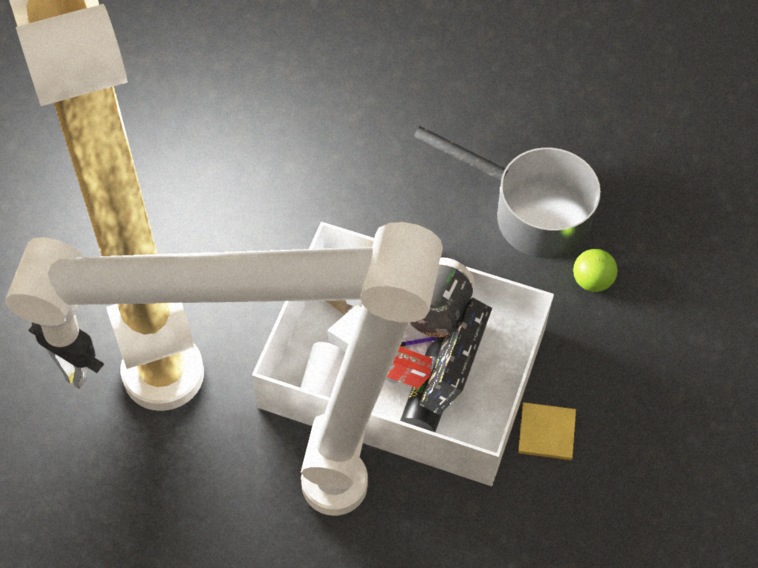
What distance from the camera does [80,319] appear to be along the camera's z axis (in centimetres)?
231.3

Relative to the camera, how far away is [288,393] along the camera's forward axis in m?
2.142

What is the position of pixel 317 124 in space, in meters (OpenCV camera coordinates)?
(-0.112, -0.294, 2.523)

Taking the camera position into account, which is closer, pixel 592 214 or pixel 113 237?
pixel 113 237

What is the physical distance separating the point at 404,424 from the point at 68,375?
0.507 metres

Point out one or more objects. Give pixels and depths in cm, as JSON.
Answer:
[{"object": "tile", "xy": [547, 431], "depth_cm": 221.0}, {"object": "box", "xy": [410, 368], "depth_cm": 215.0}]

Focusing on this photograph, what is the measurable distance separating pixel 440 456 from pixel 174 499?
424mm

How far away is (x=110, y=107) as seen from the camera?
68.10 inches

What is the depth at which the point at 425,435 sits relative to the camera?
6.878 ft

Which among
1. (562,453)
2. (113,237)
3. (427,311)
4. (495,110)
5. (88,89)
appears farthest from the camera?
(495,110)

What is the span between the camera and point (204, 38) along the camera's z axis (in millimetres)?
2622

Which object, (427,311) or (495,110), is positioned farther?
(495,110)

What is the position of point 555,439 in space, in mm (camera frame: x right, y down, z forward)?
(283, 249, 2203)

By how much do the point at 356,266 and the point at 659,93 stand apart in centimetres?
120.3

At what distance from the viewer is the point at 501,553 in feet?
6.945

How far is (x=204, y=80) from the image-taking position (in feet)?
8.434

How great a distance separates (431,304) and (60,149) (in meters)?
0.794

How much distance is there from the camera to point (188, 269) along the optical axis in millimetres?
1648
